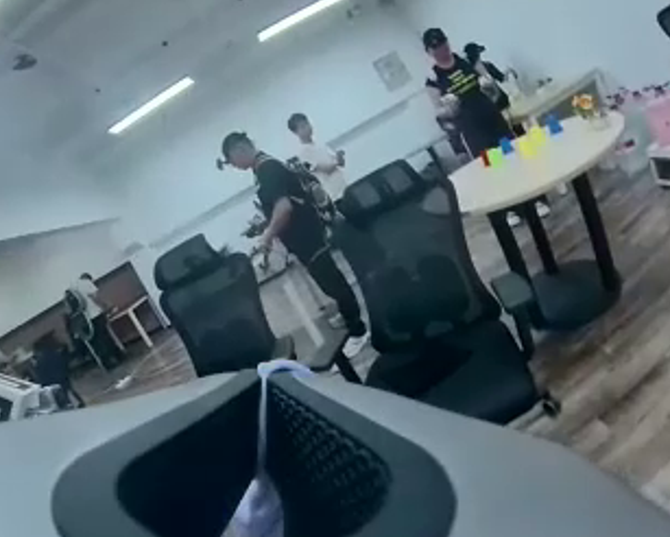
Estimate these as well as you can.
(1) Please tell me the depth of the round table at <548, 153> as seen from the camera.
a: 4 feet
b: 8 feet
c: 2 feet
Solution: a
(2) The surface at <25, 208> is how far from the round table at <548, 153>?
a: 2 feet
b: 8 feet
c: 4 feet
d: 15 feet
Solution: d
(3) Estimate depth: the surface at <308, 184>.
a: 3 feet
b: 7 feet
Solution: b
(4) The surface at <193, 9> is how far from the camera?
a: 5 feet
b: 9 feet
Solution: b
